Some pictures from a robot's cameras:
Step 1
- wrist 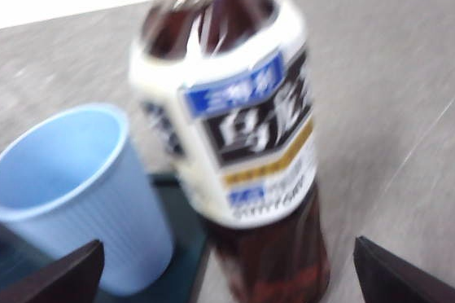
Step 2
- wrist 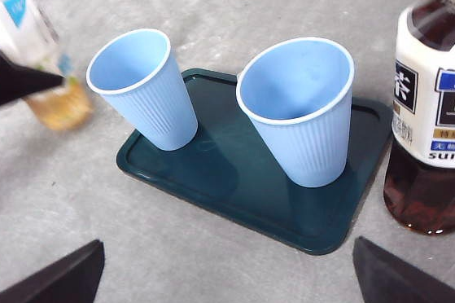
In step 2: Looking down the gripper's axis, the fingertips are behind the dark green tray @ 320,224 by 16.3 centimeters.
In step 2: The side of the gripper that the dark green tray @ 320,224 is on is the right.
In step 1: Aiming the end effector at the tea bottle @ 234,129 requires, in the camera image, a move up.
